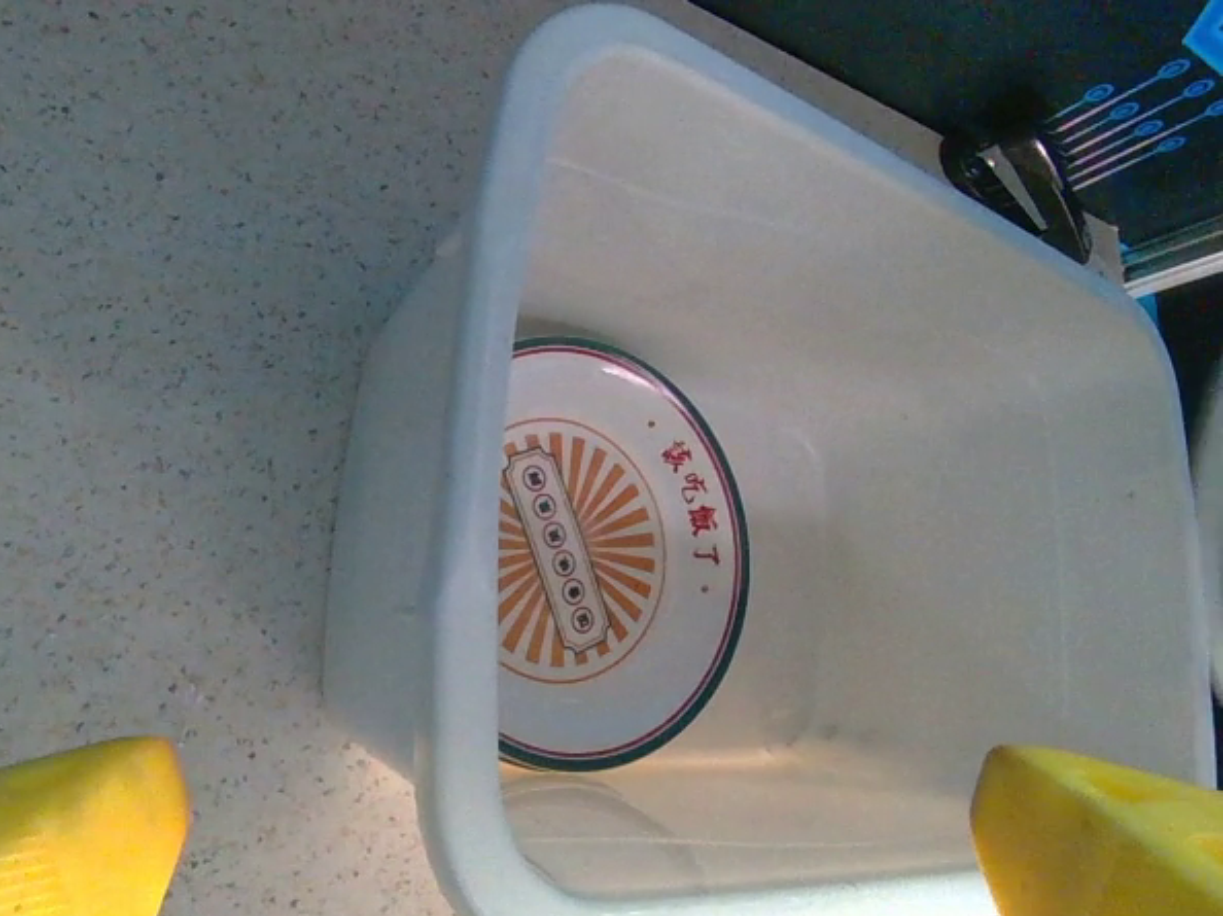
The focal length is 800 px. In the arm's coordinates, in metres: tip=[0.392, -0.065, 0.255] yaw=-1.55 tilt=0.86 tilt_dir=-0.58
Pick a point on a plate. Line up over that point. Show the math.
Plate: pixel (620, 505)
Spot straight below the gripper: (220, 700)
Gap right in the image ≈ 0.155 m
Gap up in the image ≈ 0.083 m
Image right, in the arm's axes = (cos(yaw), sin(yaw)) = (cos(-1.55), sin(-1.55)) = (0.021, -1.000)
Image up, in the arm's axes = (-sin(yaw), cos(yaw)) = (1.000, 0.021)
Move = gap right × image right + gap up × image up = 0.155 × (0.021, -1.000) + 0.083 × (1.000, 0.021) = (0.086, -0.153) m
Target = tip + move = (0.392, -0.065) + (0.086, -0.153) = (0.478, -0.218) m
Distance to move = √(0.086² + (-0.153)²) = 0.176 m
Lined up to begin with (within 0.02 m)? 0.176 ≥ 0.02, so no
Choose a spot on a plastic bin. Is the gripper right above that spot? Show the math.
Plastic bin: pixel (941, 406)
Spot straight below the gripper: (220, 700)
Gap right in the image ≈ 0.307 m
Gap up in the image ≈ 0.139 m
Image right, in the arm's axes = (cos(yaw), sin(yaw)) = (cos(-1.55), sin(-1.55)) = (0.021, -1.000)
Image up, in the arm's axes = (-sin(yaw), cos(yaw)) = (1.000, 0.021)
Move = gap right × image right + gap up × image up = 0.307 × (0.021, -1.000) + 0.139 × (1.000, 0.021) = (0.145, -0.304) m
Target = tip + move = (0.392, -0.065) + (0.145, -0.304) = (0.537, -0.369) m
Distance to move = √(0.145² + (-0.304)²) = 0.337 m
Lined up (within 0.02 m)? 0.337 ≥ 0.02, so no
